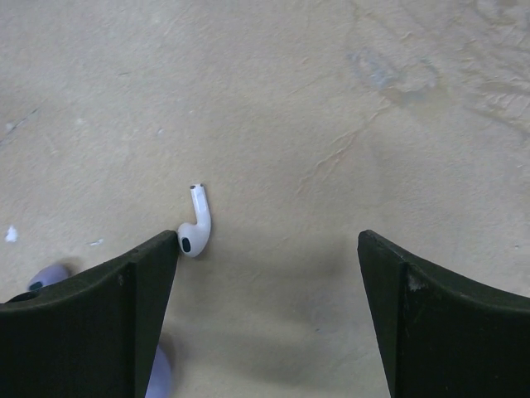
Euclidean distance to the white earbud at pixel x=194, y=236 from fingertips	3.4 centimeters
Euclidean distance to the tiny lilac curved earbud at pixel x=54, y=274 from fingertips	9.6 centimeters
